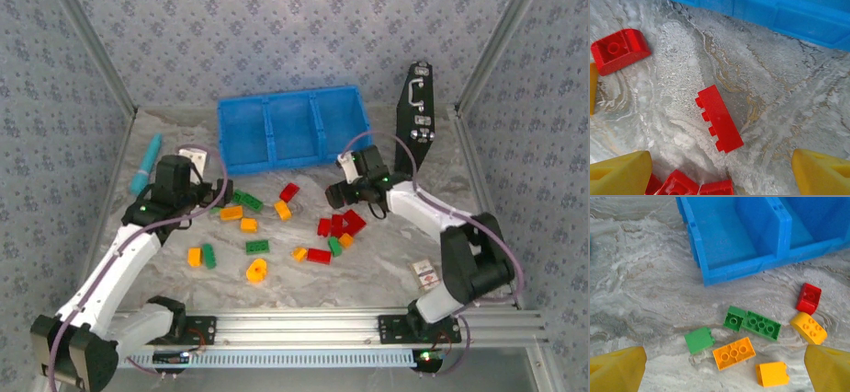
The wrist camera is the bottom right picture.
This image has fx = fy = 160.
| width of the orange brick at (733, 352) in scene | 32 millimeters |
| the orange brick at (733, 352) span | 64 millimeters |
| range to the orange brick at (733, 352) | 261 millimeters |
